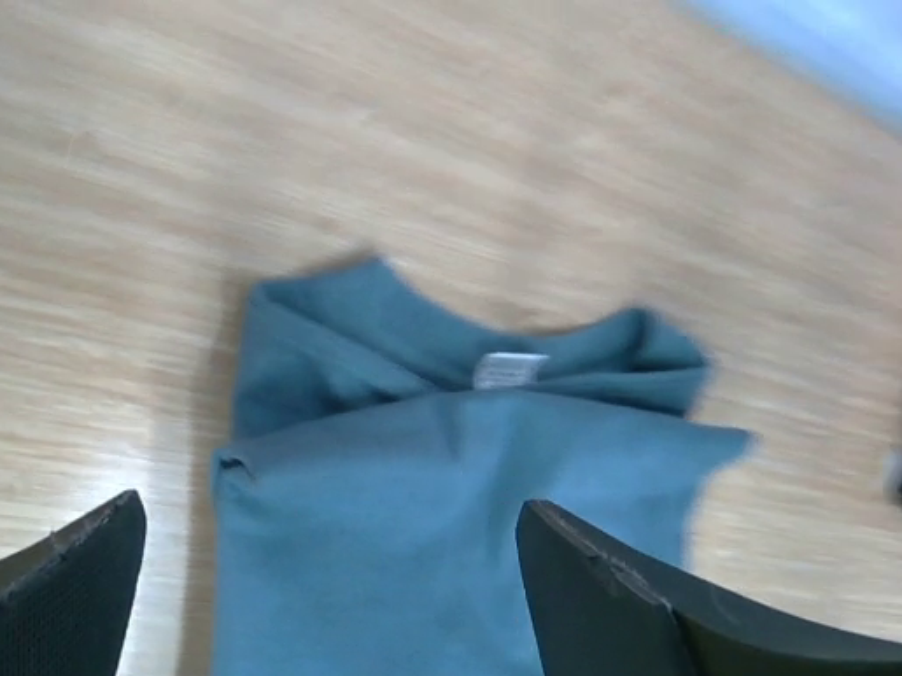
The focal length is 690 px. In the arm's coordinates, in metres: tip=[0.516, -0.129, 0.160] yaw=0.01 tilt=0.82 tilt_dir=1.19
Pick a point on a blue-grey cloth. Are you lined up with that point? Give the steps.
Blue-grey cloth: pixel (375, 673)
Spot straight below the gripper: (233, 443)
Offset right in the picture ≈ 0.056 m
Offset up in the picture ≈ -0.097 m
Picture right, in the arm's axes = (cos(yaw), sin(yaw)) = (cos(0.01), sin(0.01)) = (1.000, 0.010)
Picture up, in the arm's axes = (-sin(yaw), cos(yaw)) = (-0.010, 1.000)
Move = offset right × picture right + offset up × picture up = 0.056 × (1.000, 0.010) + (-0.097) × (-0.010, 1.000) = (0.057, -0.096) m
Target = tip + move = (0.516, -0.129) + (0.057, -0.096) = (0.573, -0.225) m
Distance to move = √(0.057² + (-0.096)²) = 0.112 m
Lined up (within 0.02 m)? 0.112 ≥ 0.02, so no
